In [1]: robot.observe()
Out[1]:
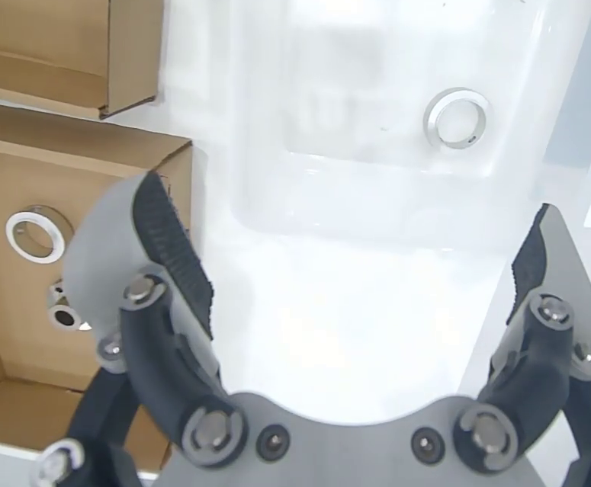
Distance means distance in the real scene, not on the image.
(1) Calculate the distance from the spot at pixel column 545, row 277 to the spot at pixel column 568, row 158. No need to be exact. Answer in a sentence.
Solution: The distance is about 241 mm.
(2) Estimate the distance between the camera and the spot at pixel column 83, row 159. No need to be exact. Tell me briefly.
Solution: Somewhere near 227 mm.
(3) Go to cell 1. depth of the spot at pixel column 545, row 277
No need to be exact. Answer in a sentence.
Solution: It's roughly 85 mm from the lens.
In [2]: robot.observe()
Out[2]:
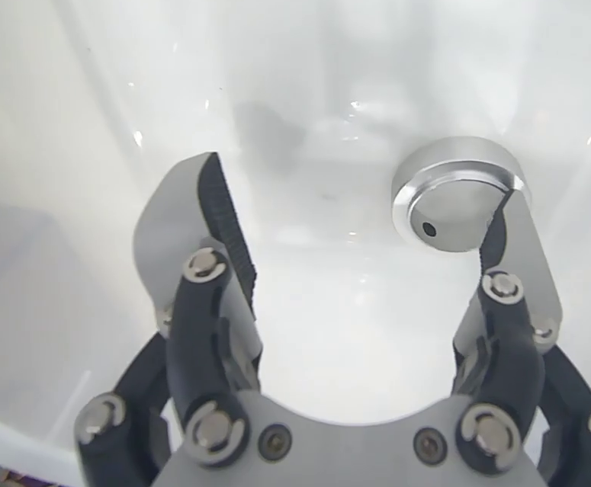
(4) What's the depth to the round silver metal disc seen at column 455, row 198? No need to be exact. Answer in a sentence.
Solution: I'd estimate 119 mm.
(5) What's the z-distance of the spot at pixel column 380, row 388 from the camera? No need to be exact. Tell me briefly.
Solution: Estimated at 293 mm.
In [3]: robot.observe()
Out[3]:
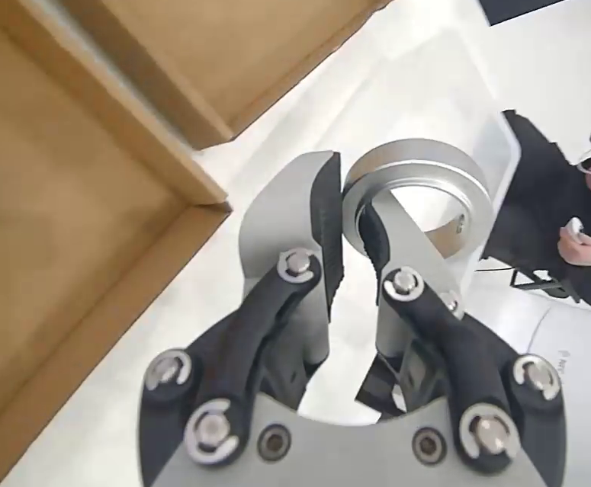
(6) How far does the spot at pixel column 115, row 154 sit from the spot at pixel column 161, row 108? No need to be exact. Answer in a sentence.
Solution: I get 48 mm.
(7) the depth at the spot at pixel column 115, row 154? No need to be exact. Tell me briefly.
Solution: Around 276 mm.
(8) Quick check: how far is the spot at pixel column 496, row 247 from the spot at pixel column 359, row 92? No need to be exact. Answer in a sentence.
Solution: It comes to 885 mm.
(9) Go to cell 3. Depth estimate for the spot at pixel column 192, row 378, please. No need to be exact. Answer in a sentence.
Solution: That's 75 mm.
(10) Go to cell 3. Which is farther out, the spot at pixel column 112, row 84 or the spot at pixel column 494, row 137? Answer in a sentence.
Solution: The spot at pixel column 494, row 137 is deeper.
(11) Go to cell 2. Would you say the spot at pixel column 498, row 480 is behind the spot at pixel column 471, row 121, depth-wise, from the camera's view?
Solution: no
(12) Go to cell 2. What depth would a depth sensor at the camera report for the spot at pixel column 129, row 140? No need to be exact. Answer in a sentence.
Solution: Its depth is about 149 mm.
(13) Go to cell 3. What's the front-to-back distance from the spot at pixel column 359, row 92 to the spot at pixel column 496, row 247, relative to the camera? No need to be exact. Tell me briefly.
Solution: 668 mm farther.
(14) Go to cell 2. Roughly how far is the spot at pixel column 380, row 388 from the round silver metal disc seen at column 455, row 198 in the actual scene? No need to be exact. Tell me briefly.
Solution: ~215 mm
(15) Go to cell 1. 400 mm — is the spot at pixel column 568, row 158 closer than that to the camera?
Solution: yes
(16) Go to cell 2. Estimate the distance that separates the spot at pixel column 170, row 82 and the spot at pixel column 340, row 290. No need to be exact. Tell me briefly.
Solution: ~129 mm
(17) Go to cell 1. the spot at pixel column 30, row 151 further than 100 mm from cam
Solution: yes
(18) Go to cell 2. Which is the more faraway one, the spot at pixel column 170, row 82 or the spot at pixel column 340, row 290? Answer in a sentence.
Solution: The spot at pixel column 340, row 290 is the more distant one.
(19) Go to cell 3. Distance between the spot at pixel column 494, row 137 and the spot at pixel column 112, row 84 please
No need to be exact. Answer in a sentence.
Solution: That's roughly 414 mm.
